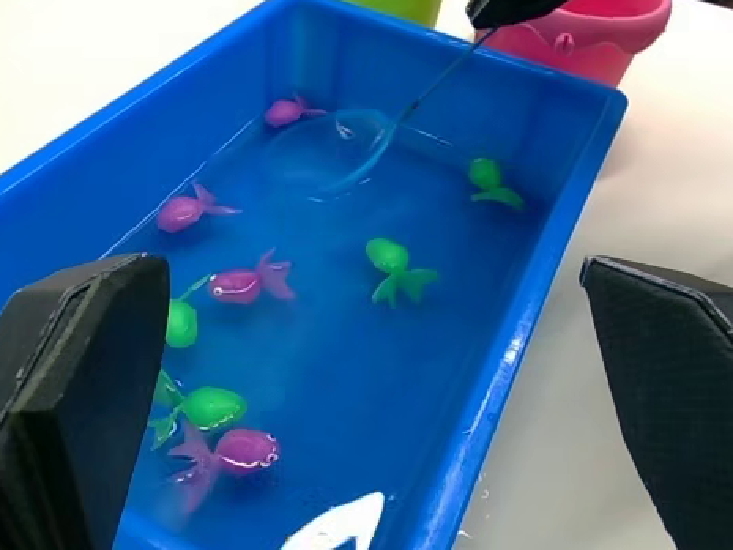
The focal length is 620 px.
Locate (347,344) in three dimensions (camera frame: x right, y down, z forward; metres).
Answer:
(-0.009, 0.030, 0.265)

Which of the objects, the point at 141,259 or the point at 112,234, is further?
the point at 112,234

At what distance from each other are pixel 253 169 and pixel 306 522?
0.638 ft

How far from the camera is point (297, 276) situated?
289 millimetres

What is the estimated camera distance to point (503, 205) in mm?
346

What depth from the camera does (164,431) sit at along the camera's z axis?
0.22 m

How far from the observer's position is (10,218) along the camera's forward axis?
0.21 m

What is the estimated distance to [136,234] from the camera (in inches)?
10.89

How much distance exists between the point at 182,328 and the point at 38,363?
0.634 ft

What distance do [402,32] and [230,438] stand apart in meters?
0.23

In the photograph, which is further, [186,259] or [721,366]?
[186,259]

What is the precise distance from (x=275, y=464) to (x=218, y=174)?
6.37 inches

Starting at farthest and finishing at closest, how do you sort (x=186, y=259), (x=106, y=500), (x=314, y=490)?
(x=186, y=259)
(x=314, y=490)
(x=106, y=500)

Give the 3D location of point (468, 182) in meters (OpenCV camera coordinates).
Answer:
(0.057, -0.052, 0.356)

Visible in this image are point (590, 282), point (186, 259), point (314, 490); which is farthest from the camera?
point (186, 259)

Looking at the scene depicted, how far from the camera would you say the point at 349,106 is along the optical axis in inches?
14.73

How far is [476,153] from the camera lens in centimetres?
35.0

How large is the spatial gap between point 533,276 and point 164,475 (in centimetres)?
14.7

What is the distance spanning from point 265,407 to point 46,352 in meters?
0.18

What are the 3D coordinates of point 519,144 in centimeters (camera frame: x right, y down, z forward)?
(8.1, -6.9, 33.7)

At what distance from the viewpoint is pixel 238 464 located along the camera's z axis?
0.679ft

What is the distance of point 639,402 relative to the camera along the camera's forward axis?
0.276ft

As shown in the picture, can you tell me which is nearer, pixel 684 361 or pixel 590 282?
pixel 684 361
